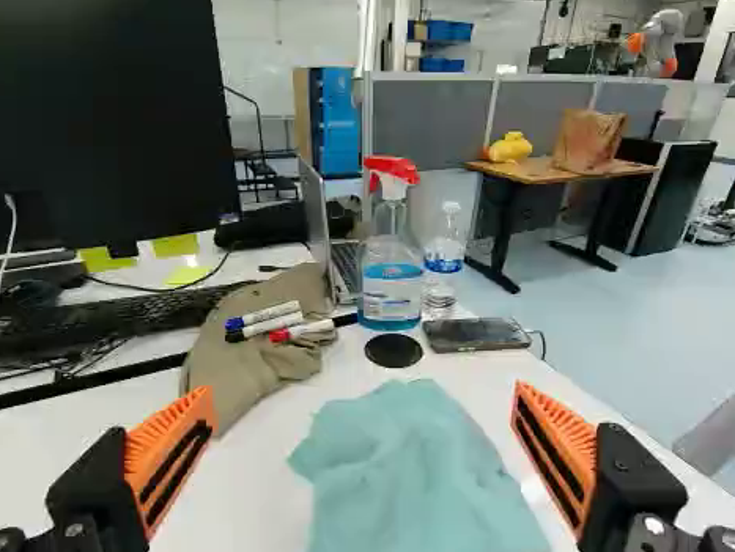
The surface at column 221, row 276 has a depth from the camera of eight hundred four millimetres.
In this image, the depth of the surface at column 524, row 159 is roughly two thousand five hundred sixty-nine millimetres.
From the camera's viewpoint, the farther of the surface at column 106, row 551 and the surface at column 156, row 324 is the surface at column 156, row 324.
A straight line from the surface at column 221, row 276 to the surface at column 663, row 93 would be three thousand seven hundred eighty-seven millimetres long.
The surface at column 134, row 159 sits five hundred seventy-three millimetres from the camera.
